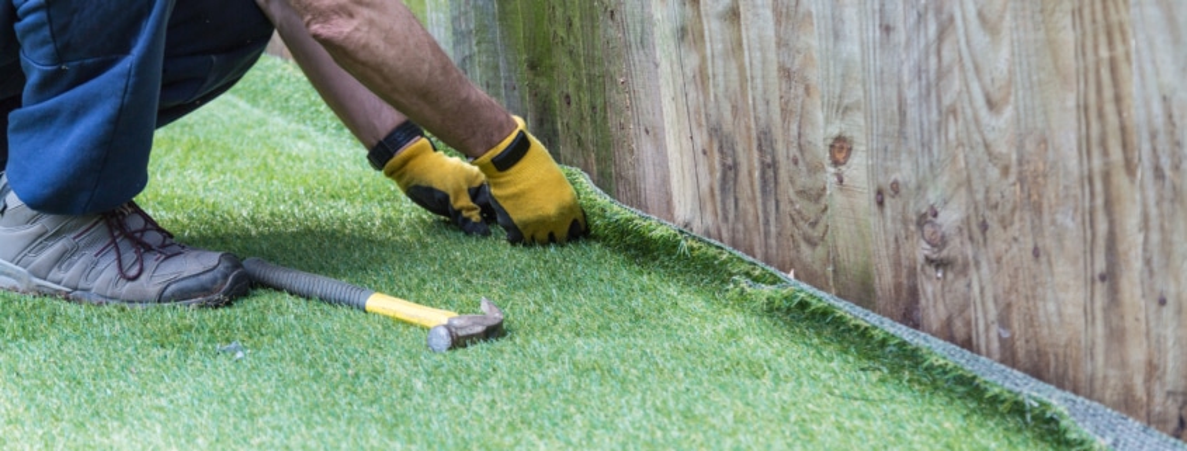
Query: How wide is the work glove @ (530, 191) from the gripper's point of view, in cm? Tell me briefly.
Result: A gripper closing on the work glove @ (530, 191) needs an opening of about 10 cm.
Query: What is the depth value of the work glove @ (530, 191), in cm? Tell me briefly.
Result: In this image, the depth of the work glove @ (530, 191) is roughly 223 cm.
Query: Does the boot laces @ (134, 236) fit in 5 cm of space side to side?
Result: No.
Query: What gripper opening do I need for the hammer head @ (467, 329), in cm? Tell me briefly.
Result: The hammer head @ (467, 329) is roughly 3 cm across.
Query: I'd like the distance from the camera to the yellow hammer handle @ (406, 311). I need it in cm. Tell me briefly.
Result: In camera coordinates, the yellow hammer handle @ (406, 311) has a depth of 195 cm.
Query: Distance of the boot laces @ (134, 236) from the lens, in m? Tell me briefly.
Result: Seen from the camera, the boot laces @ (134, 236) lies at a depth of 2.14 m.
